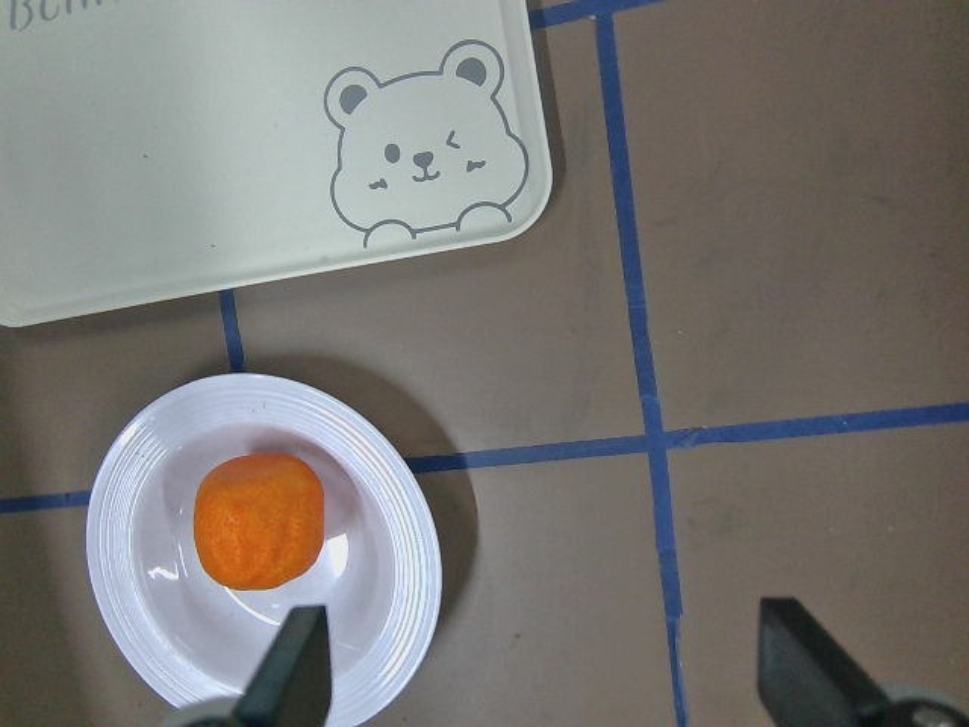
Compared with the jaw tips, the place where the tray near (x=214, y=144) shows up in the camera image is higher.
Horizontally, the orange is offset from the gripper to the left.
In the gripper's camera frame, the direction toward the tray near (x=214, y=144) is up.
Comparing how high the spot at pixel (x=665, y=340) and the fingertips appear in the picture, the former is higher.
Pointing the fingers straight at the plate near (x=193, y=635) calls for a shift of 0.198 meters to the left and 0.144 meters down.
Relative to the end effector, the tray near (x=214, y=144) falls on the left.
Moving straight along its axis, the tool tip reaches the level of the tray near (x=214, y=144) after 0.278 meters.
